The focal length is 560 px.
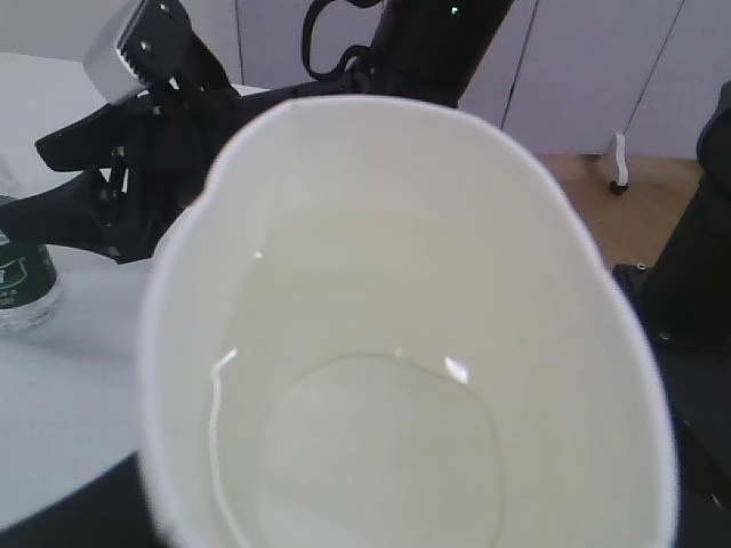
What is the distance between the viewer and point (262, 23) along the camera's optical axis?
152.1 cm

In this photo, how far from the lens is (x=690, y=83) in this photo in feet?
6.329

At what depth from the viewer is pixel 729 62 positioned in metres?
1.883

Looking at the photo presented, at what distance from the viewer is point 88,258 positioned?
0.451m

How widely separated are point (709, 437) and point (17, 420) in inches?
17.31

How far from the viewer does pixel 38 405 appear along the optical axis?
0.356 meters

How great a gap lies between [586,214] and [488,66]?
614 millimetres

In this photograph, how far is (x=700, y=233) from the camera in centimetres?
38.1

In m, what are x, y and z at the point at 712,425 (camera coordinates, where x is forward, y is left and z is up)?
(0.378, -0.231, -0.113)

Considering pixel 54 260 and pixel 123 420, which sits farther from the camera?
pixel 54 260

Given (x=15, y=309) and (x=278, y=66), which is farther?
(x=278, y=66)

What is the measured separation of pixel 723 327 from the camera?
0.408 meters

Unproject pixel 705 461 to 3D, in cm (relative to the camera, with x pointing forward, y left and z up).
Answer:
(36.6, -21.9, -13.3)

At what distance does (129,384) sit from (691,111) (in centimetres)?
218.5

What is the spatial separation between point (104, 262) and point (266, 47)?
4.145 ft

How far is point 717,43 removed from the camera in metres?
1.828

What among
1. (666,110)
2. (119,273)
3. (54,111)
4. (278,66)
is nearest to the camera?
(119,273)
